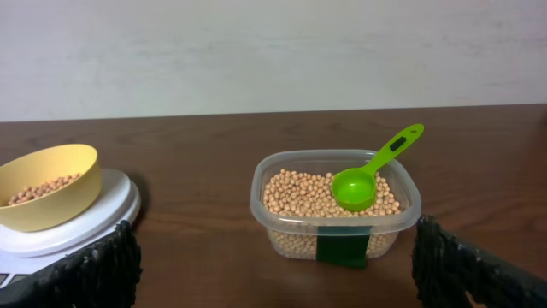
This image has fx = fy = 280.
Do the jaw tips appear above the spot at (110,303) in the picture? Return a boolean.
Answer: true
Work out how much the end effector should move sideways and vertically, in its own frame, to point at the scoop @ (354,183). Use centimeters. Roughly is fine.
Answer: 9 cm right, 8 cm down
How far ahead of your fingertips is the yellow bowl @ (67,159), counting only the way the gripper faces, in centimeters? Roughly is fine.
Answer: 24 cm
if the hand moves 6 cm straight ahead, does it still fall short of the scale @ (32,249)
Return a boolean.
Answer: true
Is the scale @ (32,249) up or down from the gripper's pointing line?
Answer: down
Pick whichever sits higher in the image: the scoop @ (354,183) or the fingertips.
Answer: the scoop @ (354,183)
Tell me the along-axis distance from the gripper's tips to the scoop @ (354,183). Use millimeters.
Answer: 179 mm
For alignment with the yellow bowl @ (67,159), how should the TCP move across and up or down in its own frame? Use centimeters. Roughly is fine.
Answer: 26 cm left, 8 cm down
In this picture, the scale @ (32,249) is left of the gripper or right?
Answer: left
